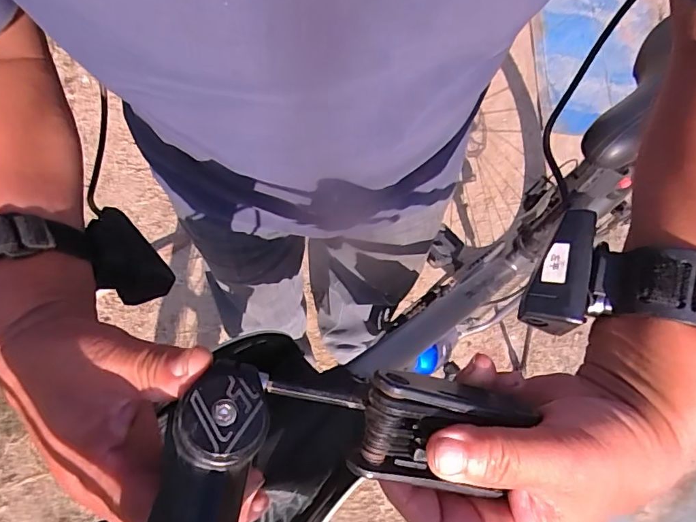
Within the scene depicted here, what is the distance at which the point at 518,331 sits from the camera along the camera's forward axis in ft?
4.220

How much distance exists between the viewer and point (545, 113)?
171.0 cm

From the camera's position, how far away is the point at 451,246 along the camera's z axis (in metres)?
1.049

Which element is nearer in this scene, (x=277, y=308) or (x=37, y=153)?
(x=37, y=153)

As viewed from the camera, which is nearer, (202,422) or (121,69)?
(202,422)

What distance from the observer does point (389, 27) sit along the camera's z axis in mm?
232

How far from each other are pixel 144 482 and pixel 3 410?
1233 mm

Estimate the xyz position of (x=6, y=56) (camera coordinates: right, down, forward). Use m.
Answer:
(-0.210, -0.126, 0.295)

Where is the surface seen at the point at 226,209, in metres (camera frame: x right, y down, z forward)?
(-0.137, -0.058, 0.545)

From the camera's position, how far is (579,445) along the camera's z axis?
206mm

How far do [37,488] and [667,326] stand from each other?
4.512 ft

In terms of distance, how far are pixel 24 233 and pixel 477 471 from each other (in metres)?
0.259

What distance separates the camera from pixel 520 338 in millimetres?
1278

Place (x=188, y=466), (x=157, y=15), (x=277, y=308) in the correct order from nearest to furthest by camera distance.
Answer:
1. (x=188, y=466)
2. (x=157, y=15)
3. (x=277, y=308)

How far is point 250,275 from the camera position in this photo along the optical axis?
713 millimetres

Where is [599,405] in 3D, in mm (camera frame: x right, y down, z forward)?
(120, 69, 233)

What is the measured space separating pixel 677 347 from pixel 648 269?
0.039m

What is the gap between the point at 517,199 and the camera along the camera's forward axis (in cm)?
150.5

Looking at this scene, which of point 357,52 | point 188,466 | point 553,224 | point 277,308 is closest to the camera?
point 188,466

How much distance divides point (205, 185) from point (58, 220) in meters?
0.226

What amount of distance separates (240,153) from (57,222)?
0.118 m

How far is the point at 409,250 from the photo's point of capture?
0.737 m

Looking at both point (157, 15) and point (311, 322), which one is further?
point (311, 322)
